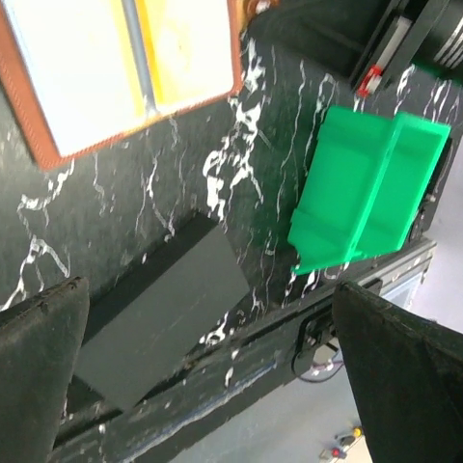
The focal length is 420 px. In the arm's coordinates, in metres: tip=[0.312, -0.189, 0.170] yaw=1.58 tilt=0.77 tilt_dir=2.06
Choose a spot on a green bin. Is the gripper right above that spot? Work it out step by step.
Green bin: pixel (377, 153)
Spot straight below the gripper: (44, 164)
Gap right in the picture ≈ 0.261 m
Gap up in the picture ≈ -0.035 m (measured in the arm's xy plane; from this camera angle, the point appears above the landing spot)
Picture right, in the arm's axes = (cos(yaw), sin(yaw)) = (cos(1.58), sin(1.58)) = (-0.009, 1.000)
Picture up, in the arm's axes = (-sin(yaw), cos(yaw)) = (-1.000, -0.009)
Move = gap right × picture right + gap up × picture up = 0.261 × (-0.009, 1.000) + (-0.035) × (-1.000, -0.009) = (0.033, 0.261) m
New position = tip + move = (0.312, -0.189) + (0.033, 0.261) = (0.345, 0.072) m
Length of the move = √(0.033² + 0.261²) = 0.263 m
Lined up (within 0.02 m)? 0.263 ≥ 0.02, so no
